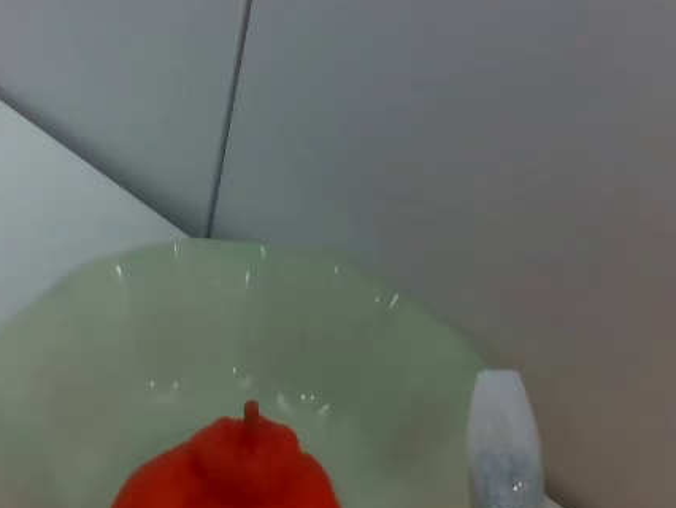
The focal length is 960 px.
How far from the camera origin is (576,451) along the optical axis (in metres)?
0.435

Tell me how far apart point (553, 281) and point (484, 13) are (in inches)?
4.53

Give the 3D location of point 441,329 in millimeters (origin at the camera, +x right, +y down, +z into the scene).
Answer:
(45, 33, 426)

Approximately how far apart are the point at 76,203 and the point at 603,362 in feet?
0.950

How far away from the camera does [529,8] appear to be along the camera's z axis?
37.2 cm

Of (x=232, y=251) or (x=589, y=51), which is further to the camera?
(x=232, y=251)

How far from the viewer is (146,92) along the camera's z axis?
51.9 centimetres

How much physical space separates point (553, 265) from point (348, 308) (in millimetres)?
92

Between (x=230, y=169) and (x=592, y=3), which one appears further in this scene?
(x=230, y=169)

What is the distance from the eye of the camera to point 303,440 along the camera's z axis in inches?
16.82

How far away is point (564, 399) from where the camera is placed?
42.9 cm

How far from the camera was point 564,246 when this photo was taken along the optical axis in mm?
402

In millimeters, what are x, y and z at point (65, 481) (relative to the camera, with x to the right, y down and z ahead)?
(-106, 89, 374)

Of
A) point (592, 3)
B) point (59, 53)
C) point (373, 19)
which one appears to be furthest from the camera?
point (59, 53)

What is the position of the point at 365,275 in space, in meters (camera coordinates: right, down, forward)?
(0.013, 0.010, 0.440)

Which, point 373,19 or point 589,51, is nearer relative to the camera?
point 589,51

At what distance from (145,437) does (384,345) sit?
0.111 m

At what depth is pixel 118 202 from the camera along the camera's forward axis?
0.536 m

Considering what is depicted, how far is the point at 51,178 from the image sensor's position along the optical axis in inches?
21.29

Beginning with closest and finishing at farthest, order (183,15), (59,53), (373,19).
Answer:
(373,19), (183,15), (59,53)

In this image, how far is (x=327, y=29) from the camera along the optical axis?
0.431 metres

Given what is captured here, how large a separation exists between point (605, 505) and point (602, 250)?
0.393 ft

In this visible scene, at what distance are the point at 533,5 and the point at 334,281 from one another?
149mm
